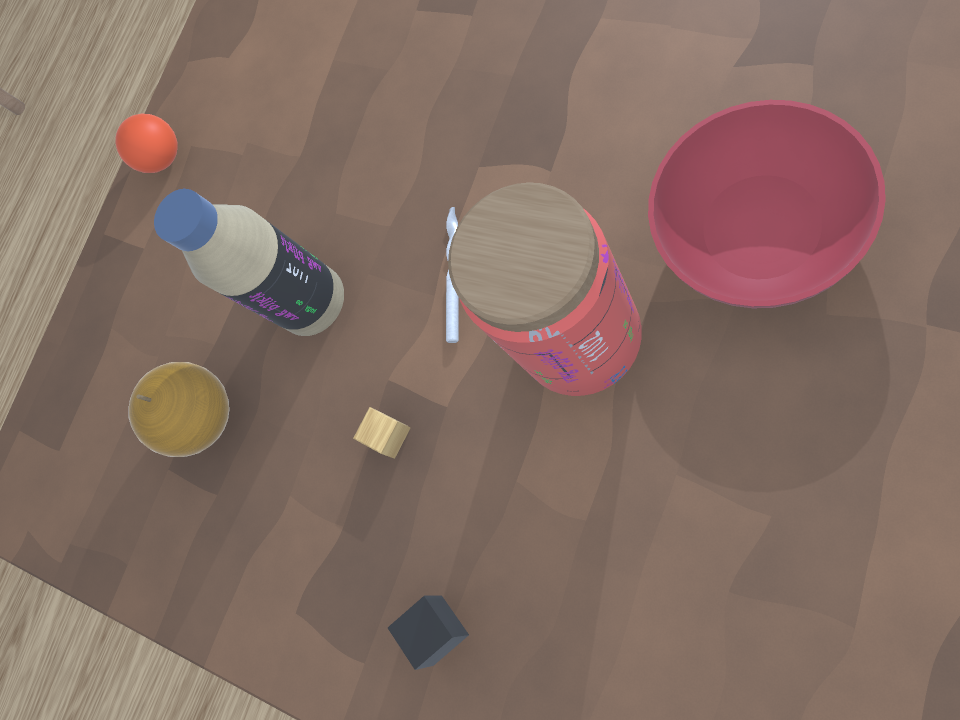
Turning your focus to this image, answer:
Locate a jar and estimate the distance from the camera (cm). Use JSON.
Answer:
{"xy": [546, 288], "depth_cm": 34.9}

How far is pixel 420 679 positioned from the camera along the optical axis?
461 millimetres

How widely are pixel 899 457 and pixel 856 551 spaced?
5.2 cm

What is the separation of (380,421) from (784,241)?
253 millimetres

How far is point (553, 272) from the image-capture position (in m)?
0.35

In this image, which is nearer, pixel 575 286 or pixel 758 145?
pixel 575 286

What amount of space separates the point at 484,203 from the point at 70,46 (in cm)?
161.0

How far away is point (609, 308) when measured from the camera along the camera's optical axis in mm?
382

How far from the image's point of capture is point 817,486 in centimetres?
42.1

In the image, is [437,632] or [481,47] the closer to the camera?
[437,632]

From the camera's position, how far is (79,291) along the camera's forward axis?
24.39 inches

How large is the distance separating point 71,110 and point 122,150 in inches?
46.36

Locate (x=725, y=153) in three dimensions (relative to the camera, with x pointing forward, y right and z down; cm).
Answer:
(46.8, 14.1, -11.8)

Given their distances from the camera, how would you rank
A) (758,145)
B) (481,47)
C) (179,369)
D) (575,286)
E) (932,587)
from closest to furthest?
(575,286) < (932,587) < (758,145) < (179,369) < (481,47)

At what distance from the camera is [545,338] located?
14.35 inches

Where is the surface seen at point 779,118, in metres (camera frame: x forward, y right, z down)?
(0.449, 0.165, -0.133)

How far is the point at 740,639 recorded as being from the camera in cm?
41.4

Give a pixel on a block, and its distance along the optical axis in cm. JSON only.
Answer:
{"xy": [381, 433], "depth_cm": 48.4}

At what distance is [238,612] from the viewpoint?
507mm
